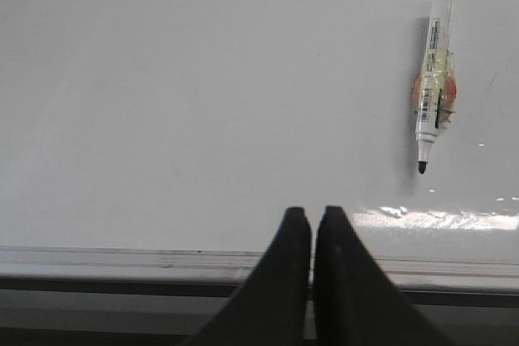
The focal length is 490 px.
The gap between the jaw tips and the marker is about twenty-four centimetres.
